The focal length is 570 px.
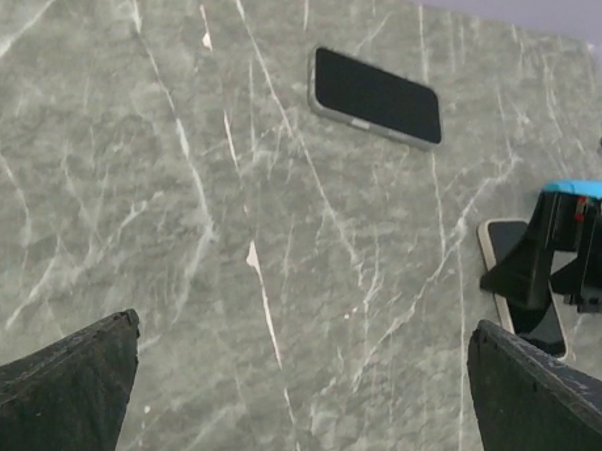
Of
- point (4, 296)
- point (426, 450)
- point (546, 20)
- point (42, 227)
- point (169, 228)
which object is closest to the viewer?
point (4, 296)

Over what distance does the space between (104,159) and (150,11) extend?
0.477 ft

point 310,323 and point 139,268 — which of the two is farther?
point 310,323

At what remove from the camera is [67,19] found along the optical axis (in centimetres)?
44.1

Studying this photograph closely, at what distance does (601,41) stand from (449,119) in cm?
39.7

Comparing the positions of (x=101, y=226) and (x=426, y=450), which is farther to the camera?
(x=426, y=450)

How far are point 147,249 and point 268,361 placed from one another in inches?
4.66

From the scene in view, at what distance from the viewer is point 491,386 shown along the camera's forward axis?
125 mm

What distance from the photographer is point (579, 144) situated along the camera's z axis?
71.9 cm

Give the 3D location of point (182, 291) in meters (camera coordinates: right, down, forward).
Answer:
(-0.084, 0.048, 0.404)

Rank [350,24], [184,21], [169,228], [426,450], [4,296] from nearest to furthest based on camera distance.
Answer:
[4,296]
[169,228]
[426,450]
[184,21]
[350,24]

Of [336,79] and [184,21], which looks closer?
[184,21]

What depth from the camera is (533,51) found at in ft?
2.438

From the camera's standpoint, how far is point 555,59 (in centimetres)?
76.6

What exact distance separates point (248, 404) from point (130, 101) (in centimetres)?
24.2

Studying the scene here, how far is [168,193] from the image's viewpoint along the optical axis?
0.428 metres

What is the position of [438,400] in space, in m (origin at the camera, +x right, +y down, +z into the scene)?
(0.118, 0.150, 0.473)

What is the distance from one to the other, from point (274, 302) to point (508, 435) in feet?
1.083

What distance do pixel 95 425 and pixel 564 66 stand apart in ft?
2.647

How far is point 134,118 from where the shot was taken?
1.432 ft

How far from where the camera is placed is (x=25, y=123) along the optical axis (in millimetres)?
397

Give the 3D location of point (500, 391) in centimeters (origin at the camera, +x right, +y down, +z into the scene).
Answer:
(4.3, 3.6, 11.8)

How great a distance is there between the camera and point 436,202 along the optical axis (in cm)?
55.8
